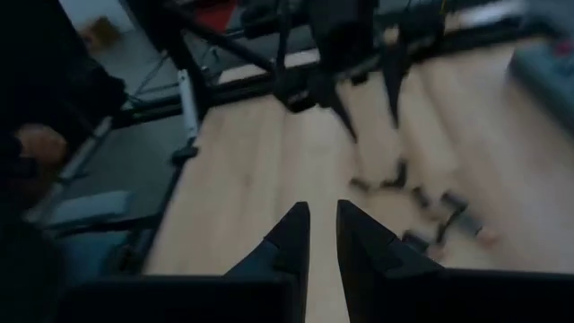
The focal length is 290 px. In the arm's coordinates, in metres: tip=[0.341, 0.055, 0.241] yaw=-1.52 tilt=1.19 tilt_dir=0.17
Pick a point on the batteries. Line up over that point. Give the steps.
Batteries: pixel (421, 202)
Going straight down, the gripper lands: below the picture
Error right in the picture ~ 0.095 m
Error up in the picture ~ 0.172 m
Picture right, in the arm's axes = (cos(yaw), sin(yaw)) = (cos(-1.52), sin(-1.52)) = (0.051, -0.999)
Picture up, in the arm's axes = (-sin(yaw), cos(yaw)) = (0.999, 0.051)
Move = error right * picture right + error up * picture up = 0.095 * (0.051, -0.999) + 0.172 * (0.999, 0.051) = (0.177, -0.086) m
Goal = tip + move = (0.341, 0.055) + (0.177, -0.086) = (0.518, -0.031) m
Length of the move = sqrt(0.177**2 + (-0.086)**2) = 0.197 m
Lined up to begin with (within 0.02 m)? 0.197 >= 0.02, so no
